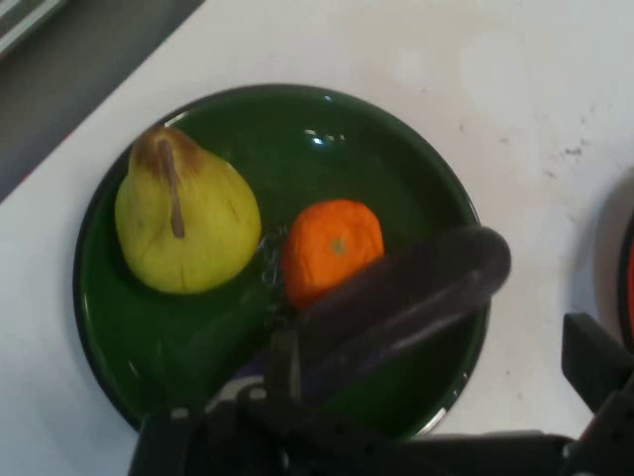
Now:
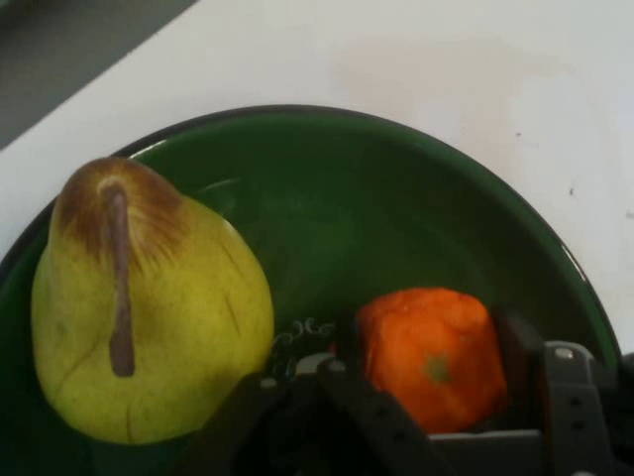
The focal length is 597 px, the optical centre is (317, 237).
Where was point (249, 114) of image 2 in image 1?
[235, 92]
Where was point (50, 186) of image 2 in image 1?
[110, 151]
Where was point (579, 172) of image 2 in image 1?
[469, 112]
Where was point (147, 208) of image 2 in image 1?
[181, 151]
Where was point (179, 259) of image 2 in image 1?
[201, 179]
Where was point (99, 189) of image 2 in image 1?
[156, 142]
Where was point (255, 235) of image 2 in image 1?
[246, 173]
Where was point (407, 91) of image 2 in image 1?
[346, 66]
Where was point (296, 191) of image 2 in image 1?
[272, 142]
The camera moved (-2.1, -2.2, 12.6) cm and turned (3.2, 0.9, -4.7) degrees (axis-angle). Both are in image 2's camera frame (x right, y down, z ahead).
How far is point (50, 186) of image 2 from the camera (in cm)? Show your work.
Match in image 1: (110, 151)
Lens distortion: small
Corrected for the turn = (110, 151) rotated by (-3.2, -0.9, 4.7) degrees = (107, 167)
Parallax in x = 107 - 50 = 57 px
Pixels from centre = 107 - 317 = -210 px
Depth = (focal length * move right - pixels from centre * move ahead) / parallax = (597 * (-2.1) - (-210) * 12.6) / 57 = (-1253.7 - (-2646)) / 57 = 1392.3 / 57 = 24.4 cm
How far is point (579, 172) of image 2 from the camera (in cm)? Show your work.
Match in image 1: (469, 112)
Lens distortion: small
Corrected for the turn = (469, 112) rotated by (-3.2, -0.9, 4.7) degrees = (466, 159)
Parallax in x = 466 - 579 = -113 px
Pixels from centre = 466 - 317 = 149 px
Depth = (focal length * move right - pixels from centre * move ahead) / parallax = (597 * (-2.1) - 149 * 12.6) / (-113) = (-1253.7 - 1877.4) / (-113) = -3131.1 / (-113) = 27.7 cm
